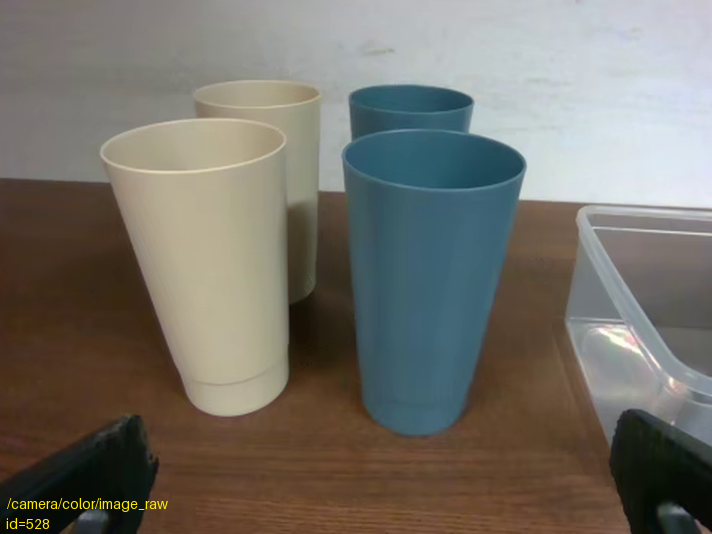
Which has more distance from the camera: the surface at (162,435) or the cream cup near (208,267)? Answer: The surface at (162,435).
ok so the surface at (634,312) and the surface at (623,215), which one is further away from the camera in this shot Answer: The surface at (623,215).
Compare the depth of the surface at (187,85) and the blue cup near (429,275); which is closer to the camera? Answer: The blue cup near (429,275).
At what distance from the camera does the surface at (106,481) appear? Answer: 8.2 cm.
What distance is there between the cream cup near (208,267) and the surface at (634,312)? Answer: 22.0 cm.
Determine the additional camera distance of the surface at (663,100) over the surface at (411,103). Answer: 16.7 cm.
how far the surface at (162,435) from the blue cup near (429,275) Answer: 19.8 cm.
